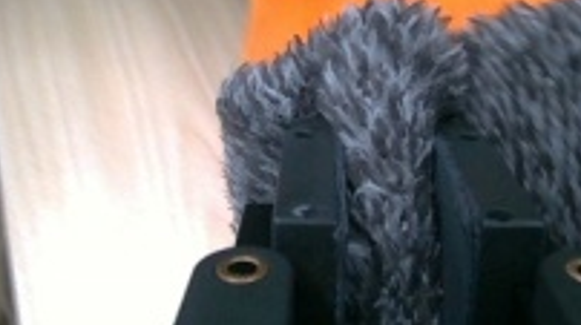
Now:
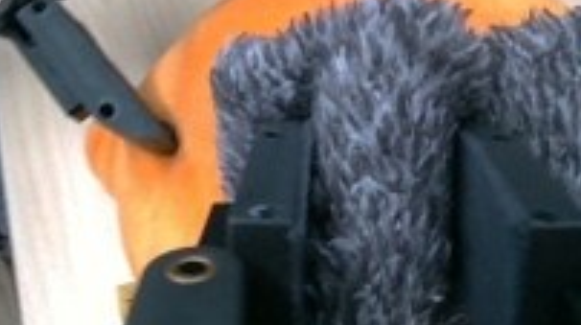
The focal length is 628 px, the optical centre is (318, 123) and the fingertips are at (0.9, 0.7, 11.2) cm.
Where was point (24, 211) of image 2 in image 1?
[11, 135]
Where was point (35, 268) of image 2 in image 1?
[24, 197]
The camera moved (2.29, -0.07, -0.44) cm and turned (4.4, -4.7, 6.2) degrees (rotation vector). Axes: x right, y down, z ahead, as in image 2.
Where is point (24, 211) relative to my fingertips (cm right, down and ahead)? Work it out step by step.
In image 1: (11, 135)
Lens distortion: small
With the camera's turn undone = (11, 135) rotated by (-4.4, 4.7, -6.2) degrees = (76, 212)
Shift in x = 76 - 24 = 52 px
Pixels from centre = 76 - 318 = -242 px
Depth = (focal length × move right - pixels from centre × move ahead) / shift = (628 × 2.29 - (-242) × (-0.44)) / 52 = (1438.12 - 106.48) / 52 = 1331.64 / 52 = 25.6 cm
Right of the camera = (x - centre x) × depth / focal length = (24 - 318) × 25.6 / 628 = -12.0 cm
Down from the camera = (y - centre y) × depth / focal length = (211 - 123) × 25.6 / 628 = 3.6 cm
Offset = (right, down, depth) - fingertips = (-12.0, 3.6, 25.6) - (0.9, 0.7, 11.2) = (-12.9, 2.9, 14.4) cm
Between the fingers? no
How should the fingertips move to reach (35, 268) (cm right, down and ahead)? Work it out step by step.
In image 1: (24, 197)
Lens distortion: small
With the camera's turn undone = (24, 197) rotated by (-4.4, 4.7, -6.2) degrees = (93, 271)
Shift in x = 93 - 35 = 58 px
Pixels from centre = 93 - 318 = -225 px
Depth = (focal length × move right - pixels from centre × move ahead) / shift = (628 × 2.29 - (-225) × (-0.44)) / 58 = (1438.12 - 99) / 58 = 1339.12 / 58 = 23.1 cm
Right of the camera = (x - centre x) × depth / focal length = (35 - 318) × 23.1 / 628 = -10.4 cm
Down from the camera = (y - centre y) × depth / focal length = (268 - 123) × 23.1 / 628 = 5.3 cm
Offset = (right, down, depth) - fingertips = (-10.4, 5.3, 23.1) - (0.9, 0.7, 11.2) = (-11.3, 4.6, 11.9) cm
Between the fingers? no
